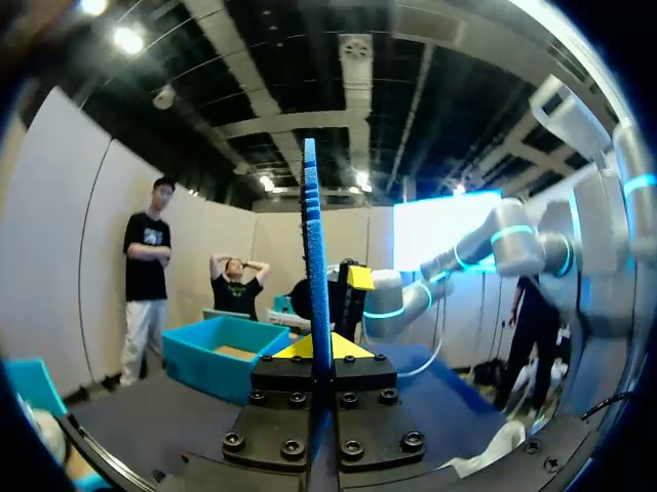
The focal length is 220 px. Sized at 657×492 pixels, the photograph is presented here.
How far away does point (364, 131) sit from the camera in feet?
13.008

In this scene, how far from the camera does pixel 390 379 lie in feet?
0.212

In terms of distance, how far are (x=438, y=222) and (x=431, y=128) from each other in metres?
3.126

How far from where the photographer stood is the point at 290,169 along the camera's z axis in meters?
5.512

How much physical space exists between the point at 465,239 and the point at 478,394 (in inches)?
18.99

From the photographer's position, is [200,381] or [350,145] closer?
[200,381]

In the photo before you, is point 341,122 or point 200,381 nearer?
point 200,381

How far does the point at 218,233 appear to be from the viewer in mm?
2487

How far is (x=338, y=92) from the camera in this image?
3059 mm

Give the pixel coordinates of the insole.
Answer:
(316, 257)

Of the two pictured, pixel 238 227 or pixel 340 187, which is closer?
pixel 238 227

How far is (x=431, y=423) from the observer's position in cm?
35.1

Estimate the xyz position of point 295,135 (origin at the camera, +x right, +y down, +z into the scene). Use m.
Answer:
(-0.691, -2.532, 4.249)

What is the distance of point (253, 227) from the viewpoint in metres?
2.938

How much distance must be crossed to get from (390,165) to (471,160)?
83.45 inches

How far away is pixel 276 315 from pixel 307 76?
142.05 inches

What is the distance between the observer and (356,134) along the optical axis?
13.365ft

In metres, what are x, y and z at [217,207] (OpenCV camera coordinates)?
(-1.389, -0.554, 2.468)
